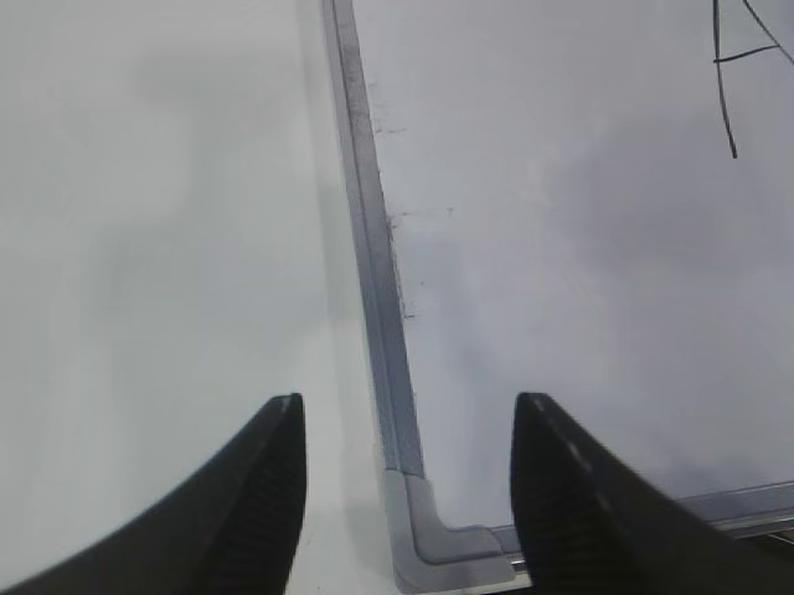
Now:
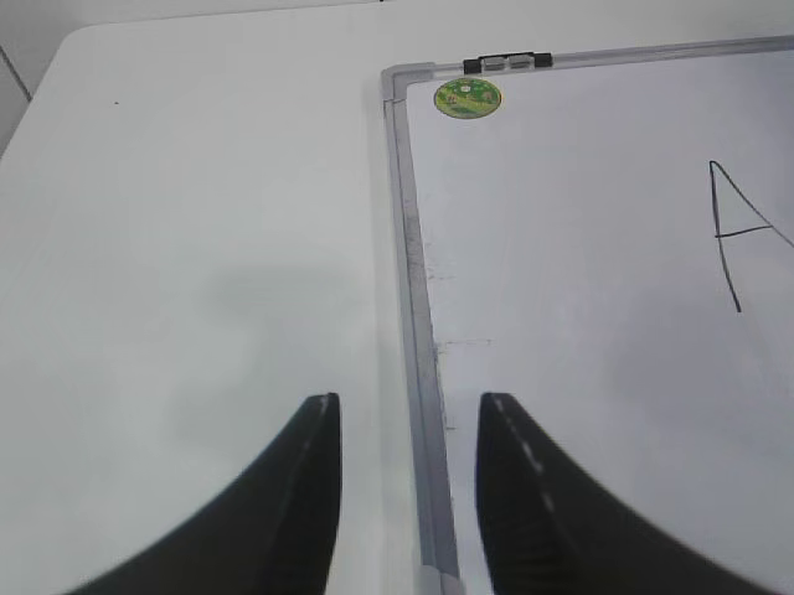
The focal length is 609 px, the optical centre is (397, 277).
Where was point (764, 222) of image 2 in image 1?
[771, 41]
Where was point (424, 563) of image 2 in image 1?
[388, 468]
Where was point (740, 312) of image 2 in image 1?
[735, 158]
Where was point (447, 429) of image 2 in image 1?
[405, 317]
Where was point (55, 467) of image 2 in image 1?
out of view
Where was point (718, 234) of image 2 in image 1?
[717, 59]
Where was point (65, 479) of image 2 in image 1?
out of view
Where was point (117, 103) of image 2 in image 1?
out of view
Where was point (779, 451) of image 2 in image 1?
[765, 319]
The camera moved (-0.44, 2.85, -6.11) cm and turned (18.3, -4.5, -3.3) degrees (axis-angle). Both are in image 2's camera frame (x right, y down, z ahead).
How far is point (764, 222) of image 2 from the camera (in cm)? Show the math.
In image 1: (771, 41)
Lens distortion: small
Without the rotation = (771, 41) rotated by (-18.3, 4.5, 3.3) degrees = (821, 262)
Parallax in x = 821 - 764 = 57 px
Pixels from centre = 821 - 397 = 424 px
Depth = (focal length × move right - pixels from centre × move ahead) / parallax = (609 × (-0.44) - 424 × (-6.11)) / 57 = (-267.96 - (-2590.64)) / 57 = 2322.68 / 57 = 40.7 cm
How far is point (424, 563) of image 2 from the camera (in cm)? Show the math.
In image 1: (388, 468)
Lens distortion: small
Without the rotation = (388, 468) rotated by (-18.3, 4.5, 3.3) degrees = (420, 716)
Parallax in y = 716 - 563 = 153 px
Pixels from centre = 716 - 277 = 439 px
Depth = (focal length × move down - pixels from centre × move ahead) / parallax = (609 × 2.85 - 439 × (-6.11)) / 153 = (1735.65 - (-2682.29)) / 153 = 4417.94 / 153 = 28.9 cm
